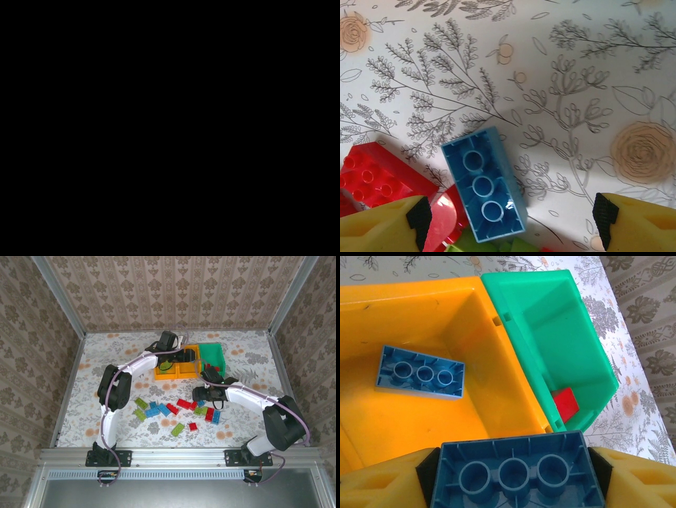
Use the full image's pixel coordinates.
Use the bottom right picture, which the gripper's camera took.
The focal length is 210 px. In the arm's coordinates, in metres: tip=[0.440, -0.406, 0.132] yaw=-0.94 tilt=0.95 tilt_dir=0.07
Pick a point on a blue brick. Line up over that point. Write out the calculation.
Blue brick: pixel (420, 372)
Spot straight below the gripper: (513, 456)
Offset right in the image ≈ -0.028 m
Offset up in the image ≈ 0.061 m
Image right, in the arm's axes = (cos(yaw), sin(yaw)) = (cos(-0.94), sin(-0.94)) = (0.590, -0.808)
Image up, in the arm's axes = (-sin(yaw), cos(yaw)) = (0.808, 0.590)
Move = offset right × image right + offset up × image up = -0.028 × (0.590, -0.808) + 0.061 × (0.808, 0.590) = (0.033, 0.059) m
New position = tip + move = (0.440, -0.406) + (0.033, 0.059) = (0.473, -0.347) m
Distance to move = √(0.033² + 0.059²) = 0.068 m
Lined up to begin with (within 0.02 m)? 0.068 ≥ 0.02, so no
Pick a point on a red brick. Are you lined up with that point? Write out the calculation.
Red brick: pixel (566, 404)
Spot straight below the gripper: (513, 456)
Offset right in the image ≈ 0.130 m
Offset up in the image ≈ 0.051 m
Image right, in the arm's axes = (cos(yaw), sin(yaw)) = (cos(-0.94), sin(-0.94)) = (0.590, -0.808)
Image up, in the arm's axes = (-sin(yaw), cos(yaw)) = (0.808, 0.590)
Move = offset right × image right + offset up × image up = 0.130 × (0.590, -0.808) + 0.051 × (0.808, 0.590) = (0.118, -0.075) m
New position = tip + move = (0.440, -0.406) + (0.118, -0.075) = (0.558, -0.481) m
Distance to move = √(0.118² + (-0.075)²) = 0.140 m
Lined up (within 0.02 m)? 0.140 ≥ 0.02, so no
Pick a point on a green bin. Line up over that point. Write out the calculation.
Green bin: pixel (560, 334)
Spot straight below the gripper: (513, 456)
Offset right in the image ≈ 0.116 m
Offset up in the image ≈ 0.131 m
Image right, in the arm's axes = (cos(yaw), sin(yaw)) = (cos(-0.94), sin(-0.94)) = (0.590, -0.808)
Image up, in the arm's axes = (-sin(yaw), cos(yaw)) = (0.808, 0.590)
Move = offset right × image right + offset up × image up = 0.116 × (0.590, -0.808) + 0.131 × (0.808, 0.590) = (0.174, -0.016) m
New position = tip + move = (0.440, -0.406) + (0.174, -0.016) = (0.614, -0.422) m
Distance to move = √(0.174² + (-0.016)²) = 0.175 m
Lined up to begin with (within 0.02 m)? 0.175 ≥ 0.02, so no
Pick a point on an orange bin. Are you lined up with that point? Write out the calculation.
Orange bin: pixel (445, 308)
Spot straight below the gripper: (513, 456)
Offset right in the image ≈ -0.025 m
Offset up in the image ≈ 0.098 m
Image right, in the arm's axes = (cos(yaw), sin(yaw)) = (cos(-0.94), sin(-0.94)) = (0.590, -0.808)
Image up, in the arm's axes = (-sin(yaw), cos(yaw)) = (0.808, 0.590)
Move = offset right × image right + offset up × image up = -0.025 × (0.590, -0.808) + 0.098 × (0.808, 0.590) = (0.064, 0.078) m
New position = tip + move = (0.440, -0.406) + (0.064, 0.078) = (0.504, -0.328) m
Distance to move = √(0.064² + 0.078²) = 0.101 m
Lined up (within 0.02 m)? 0.101 ≥ 0.02, so no
